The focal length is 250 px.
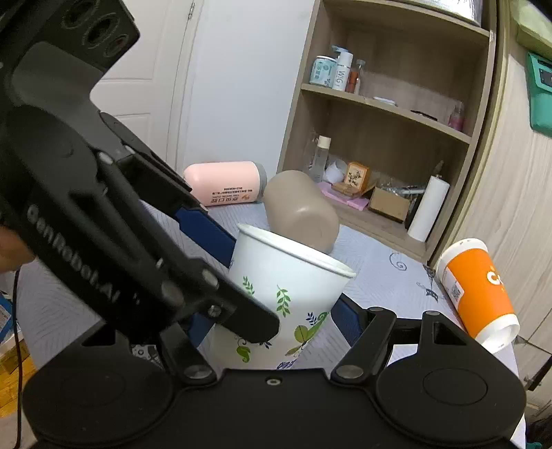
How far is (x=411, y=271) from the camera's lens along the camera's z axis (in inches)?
12.53

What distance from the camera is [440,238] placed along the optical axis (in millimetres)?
540

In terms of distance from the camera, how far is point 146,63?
917mm

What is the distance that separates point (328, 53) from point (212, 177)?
61.4 cm

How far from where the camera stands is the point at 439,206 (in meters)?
0.568

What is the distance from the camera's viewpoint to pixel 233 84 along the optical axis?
1.096 metres

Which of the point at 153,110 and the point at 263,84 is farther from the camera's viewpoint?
the point at 153,110

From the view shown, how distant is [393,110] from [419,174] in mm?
326

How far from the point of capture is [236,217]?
1.124 feet

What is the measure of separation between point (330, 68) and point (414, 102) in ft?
1.093

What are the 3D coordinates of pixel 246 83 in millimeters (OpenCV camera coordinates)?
(-125, -749, 1061)

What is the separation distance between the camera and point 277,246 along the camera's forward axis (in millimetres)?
104

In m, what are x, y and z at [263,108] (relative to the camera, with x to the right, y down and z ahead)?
(-0.039, -0.601, 1.070)

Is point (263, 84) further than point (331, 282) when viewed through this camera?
Yes

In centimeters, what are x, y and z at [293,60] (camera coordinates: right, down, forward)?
(9.0, -77.0, 91.0)

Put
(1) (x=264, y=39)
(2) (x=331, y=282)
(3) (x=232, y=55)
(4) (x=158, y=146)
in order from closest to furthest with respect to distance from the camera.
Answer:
(2) (x=331, y=282) → (1) (x=264, y=39) → (3) (x=232, y=55) → (4) (x=158, y=146)

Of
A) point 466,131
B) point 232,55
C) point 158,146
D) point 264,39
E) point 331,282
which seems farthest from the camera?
point 158,146

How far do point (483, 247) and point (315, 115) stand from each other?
0.647m

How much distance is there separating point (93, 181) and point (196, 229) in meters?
0.092

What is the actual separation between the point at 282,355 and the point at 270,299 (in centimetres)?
3.6

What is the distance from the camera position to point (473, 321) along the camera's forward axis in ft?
0.684

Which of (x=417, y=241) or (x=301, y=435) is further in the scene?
(x=417, y=241)

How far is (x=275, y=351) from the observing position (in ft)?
0.394
